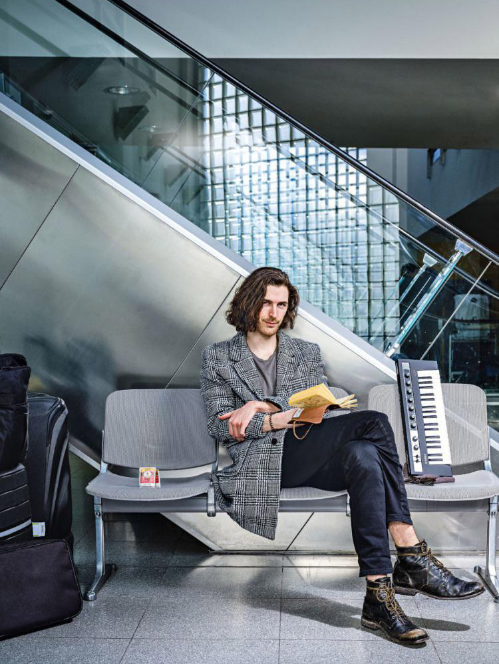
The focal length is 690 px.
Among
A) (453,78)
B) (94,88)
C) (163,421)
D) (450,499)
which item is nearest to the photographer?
(450,499)

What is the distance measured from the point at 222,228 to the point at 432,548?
1.95 metres

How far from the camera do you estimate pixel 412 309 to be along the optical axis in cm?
356

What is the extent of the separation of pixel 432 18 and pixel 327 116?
4.56ft

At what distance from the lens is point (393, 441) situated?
2.64 meters

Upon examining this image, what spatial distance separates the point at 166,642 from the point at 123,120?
2.69 m

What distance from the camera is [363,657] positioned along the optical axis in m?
2.24

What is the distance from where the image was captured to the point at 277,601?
109 inches

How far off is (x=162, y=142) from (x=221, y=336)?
1139 millimetres

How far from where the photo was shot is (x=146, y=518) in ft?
12.8

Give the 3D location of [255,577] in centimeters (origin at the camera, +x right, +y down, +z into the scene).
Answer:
(3, 109, 307)

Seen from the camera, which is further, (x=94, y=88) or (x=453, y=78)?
(x=453, y=78)

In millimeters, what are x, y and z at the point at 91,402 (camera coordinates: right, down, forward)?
(-834, 374, 3654)

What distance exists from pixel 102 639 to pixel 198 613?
15.7 inches

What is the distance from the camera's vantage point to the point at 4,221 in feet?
12.2

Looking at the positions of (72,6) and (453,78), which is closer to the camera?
(72,6)

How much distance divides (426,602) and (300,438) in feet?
2.69

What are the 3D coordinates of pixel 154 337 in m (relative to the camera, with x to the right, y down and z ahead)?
(-0.50, 0.03, 3.64)

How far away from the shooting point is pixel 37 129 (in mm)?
3732

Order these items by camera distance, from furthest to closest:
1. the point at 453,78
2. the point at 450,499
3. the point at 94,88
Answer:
the point at 453,78, the point at 94,88, the point at 450,499

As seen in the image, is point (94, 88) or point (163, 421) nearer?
point (163, 421)

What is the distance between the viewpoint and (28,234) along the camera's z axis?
12.2 ft

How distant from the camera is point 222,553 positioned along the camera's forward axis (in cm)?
341
